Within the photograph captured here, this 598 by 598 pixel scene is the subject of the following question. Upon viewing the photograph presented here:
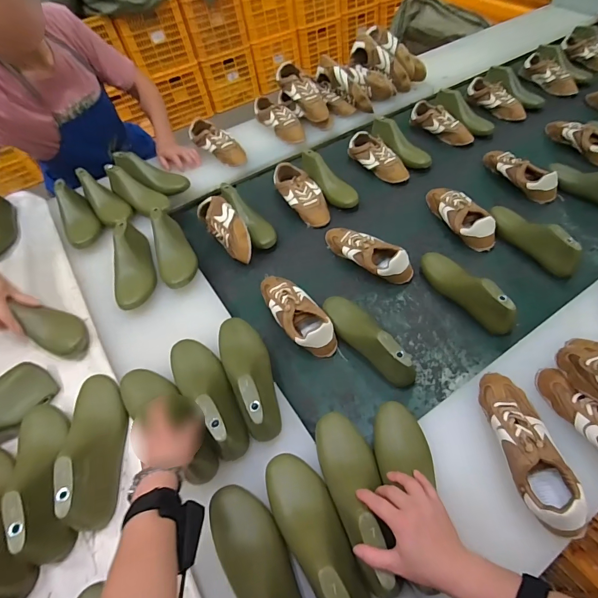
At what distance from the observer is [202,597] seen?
0.487 metres

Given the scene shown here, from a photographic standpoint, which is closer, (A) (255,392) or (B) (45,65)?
(A) (255,392)

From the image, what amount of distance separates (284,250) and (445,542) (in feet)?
2.286

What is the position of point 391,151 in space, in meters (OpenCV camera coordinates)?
(0.278, -0.428, 1.058)

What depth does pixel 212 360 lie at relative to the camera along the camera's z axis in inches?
26.52

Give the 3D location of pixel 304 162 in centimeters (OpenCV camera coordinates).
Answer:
(2.3, -39.2, 107.1)

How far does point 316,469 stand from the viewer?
56.2 centimetres

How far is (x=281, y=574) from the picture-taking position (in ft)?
1.496

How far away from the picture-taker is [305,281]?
84.4 cm

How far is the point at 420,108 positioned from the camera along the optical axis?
3.805 ft

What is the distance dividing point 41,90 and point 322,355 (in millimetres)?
987

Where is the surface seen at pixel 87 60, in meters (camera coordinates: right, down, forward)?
(-0.566, -0.649, 1.087)

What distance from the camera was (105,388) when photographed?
0.672m

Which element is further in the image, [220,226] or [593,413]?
[220,226]

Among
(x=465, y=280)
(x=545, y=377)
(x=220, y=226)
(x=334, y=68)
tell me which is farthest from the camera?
(x=334, y=68)

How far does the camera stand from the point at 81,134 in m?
1.131

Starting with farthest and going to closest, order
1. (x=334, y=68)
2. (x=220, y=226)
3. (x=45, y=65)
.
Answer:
(x=334, y=68), (x=45, y=65), (x=220, y=226)

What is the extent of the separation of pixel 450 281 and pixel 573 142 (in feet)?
2.258

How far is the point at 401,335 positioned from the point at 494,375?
0.201 metres

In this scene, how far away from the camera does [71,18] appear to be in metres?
1.028

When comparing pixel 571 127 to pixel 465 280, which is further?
pixel 571 127

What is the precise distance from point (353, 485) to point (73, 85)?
3.989ft

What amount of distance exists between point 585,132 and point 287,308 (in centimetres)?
99.8
